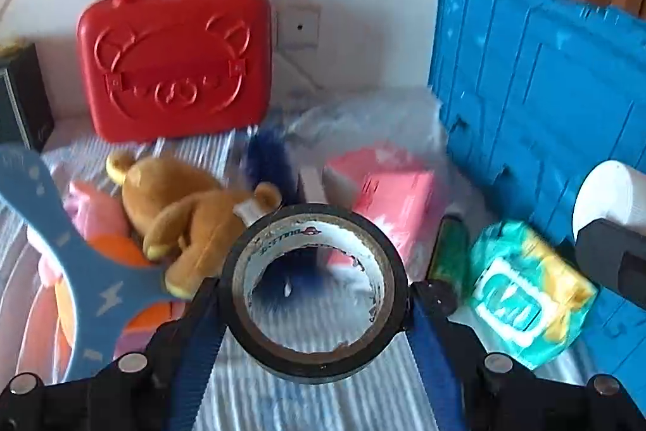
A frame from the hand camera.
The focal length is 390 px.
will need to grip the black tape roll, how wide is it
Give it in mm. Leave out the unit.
54
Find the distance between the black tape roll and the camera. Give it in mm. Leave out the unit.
121
